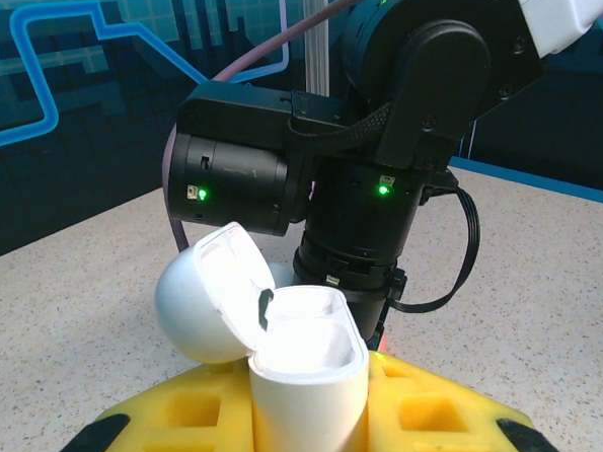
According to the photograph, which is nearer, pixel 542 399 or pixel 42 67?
pixel 542 399

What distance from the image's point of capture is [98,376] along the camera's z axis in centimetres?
36.7

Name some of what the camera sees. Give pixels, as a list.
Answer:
- white charging case (308, 367)

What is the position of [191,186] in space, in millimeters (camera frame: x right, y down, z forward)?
(-50, -18, 179)

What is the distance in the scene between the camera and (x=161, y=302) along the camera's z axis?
63 millimetres

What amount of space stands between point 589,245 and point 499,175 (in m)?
0.232

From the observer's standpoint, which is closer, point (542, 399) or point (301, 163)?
point (301, 163)

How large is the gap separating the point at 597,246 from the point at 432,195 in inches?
16.13

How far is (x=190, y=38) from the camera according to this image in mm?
664

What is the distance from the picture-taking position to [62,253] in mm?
542

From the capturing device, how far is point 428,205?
1.970 feet

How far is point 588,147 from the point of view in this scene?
24.24 inches

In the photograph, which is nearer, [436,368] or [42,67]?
[436,368]

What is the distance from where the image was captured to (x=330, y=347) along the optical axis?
7.3 cm

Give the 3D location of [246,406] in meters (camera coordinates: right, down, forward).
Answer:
(-0.009, 0.030, 0.065)

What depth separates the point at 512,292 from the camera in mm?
430

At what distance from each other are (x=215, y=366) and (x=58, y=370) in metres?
0.386

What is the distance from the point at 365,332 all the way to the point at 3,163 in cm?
54.4
